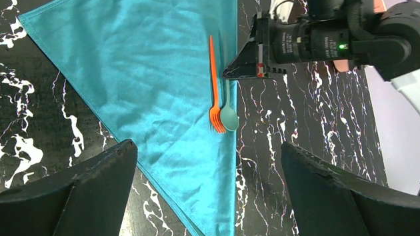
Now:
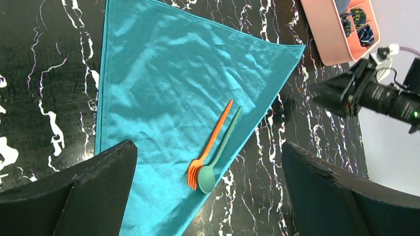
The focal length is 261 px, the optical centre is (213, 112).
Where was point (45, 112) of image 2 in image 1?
[67, 116]
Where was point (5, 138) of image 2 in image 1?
[31, 139]
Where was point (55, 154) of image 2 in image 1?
[76, 155]
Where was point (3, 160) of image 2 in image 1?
[29, 159]
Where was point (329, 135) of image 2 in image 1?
[344, 142]
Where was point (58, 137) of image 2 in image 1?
[78, 139]
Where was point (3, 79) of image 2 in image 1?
[31, 86]
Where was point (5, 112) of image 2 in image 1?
[32, 115]
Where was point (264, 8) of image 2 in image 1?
hidden
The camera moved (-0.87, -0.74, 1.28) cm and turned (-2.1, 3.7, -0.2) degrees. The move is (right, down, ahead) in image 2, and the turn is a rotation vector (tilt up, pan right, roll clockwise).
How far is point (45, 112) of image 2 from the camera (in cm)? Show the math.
Match in image 1: (67, 116)
Lens distortion: small
With the camera's turn undone = (67, 116) rotated by (2.1, -3.7, 0.2) degrees = (44, 106)
Shift in y = 106 - 112 = -6 px, too small to triangulate
Depth ≈ 30.1 cm
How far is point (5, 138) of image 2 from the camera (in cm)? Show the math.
Match in image 1: (31, 139)
Lens distortion: small
With the camera's turn undone = (31, 139) rotated by (2.1, -3.7, 0.2) degrees = (5, 130)
Shift in y = 130 - 138 = -8 px, too small to triangulate
Depth ≈ 27.6 cm
